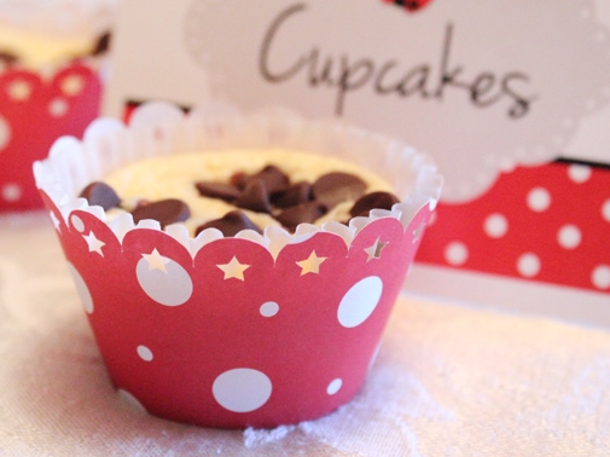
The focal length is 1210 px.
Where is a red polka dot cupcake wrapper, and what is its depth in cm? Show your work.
Location: (237, 285)
Edges: (67, 253), (396, 296)
Size in the image = √((396 − 67)² + (296 − 253)²) = 332 px
Real size ≈ 6.8 cm
Distance = focal length × real size ÷ size in the image = 1210 × 6.8 ÷ 332 = 24.8 cm
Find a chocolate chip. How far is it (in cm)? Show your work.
Location: (230, 224)
Edges: (198, 226), (253, 223)
Size in the image = √((253 − 198)² + (226 − 223)²) = 55 px
Real size ≈ 1.1 cm
Distance = focal length × real size ÷ size in the image = 1210 × 1.1 ÷ 55 = 24.2 cm
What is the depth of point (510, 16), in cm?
29.4
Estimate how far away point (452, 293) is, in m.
0.309
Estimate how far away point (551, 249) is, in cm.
29.9
